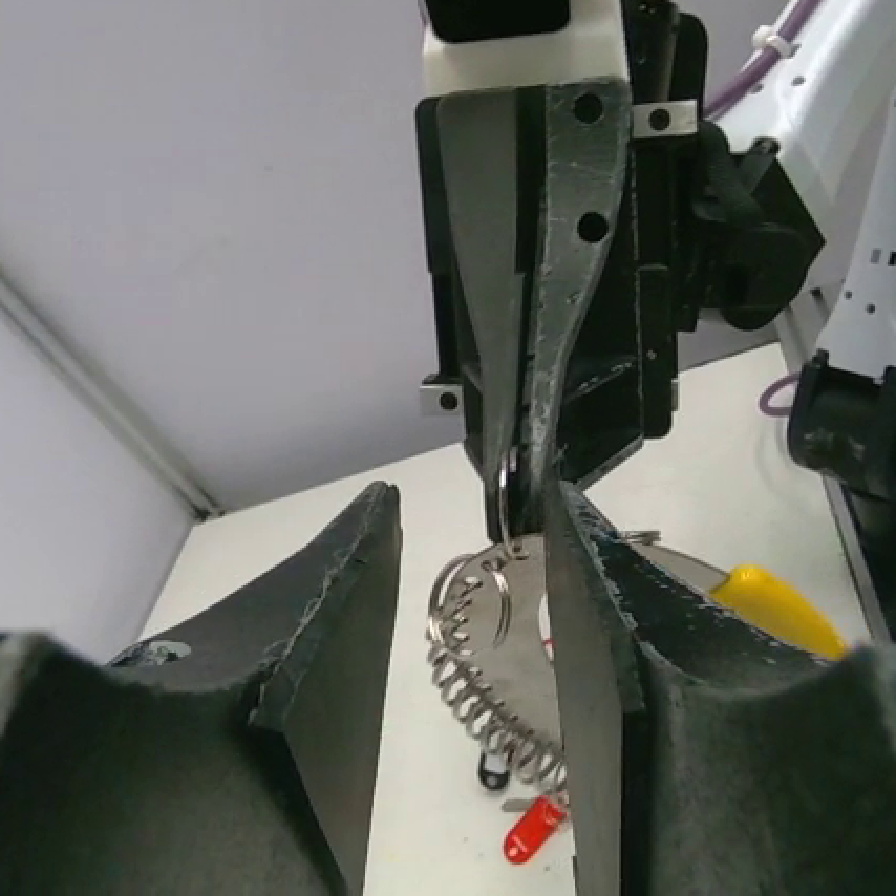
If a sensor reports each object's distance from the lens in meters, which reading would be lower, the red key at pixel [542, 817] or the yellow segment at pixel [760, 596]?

The yellow segment

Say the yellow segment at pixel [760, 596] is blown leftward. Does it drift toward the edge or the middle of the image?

The middle

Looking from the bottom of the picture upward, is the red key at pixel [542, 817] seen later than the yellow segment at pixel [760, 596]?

No

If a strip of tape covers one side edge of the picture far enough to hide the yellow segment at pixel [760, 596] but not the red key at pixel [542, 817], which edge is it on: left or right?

Right

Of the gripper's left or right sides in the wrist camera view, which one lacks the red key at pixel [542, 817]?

Left

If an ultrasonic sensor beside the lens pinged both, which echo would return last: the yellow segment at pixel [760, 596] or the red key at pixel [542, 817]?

The red key

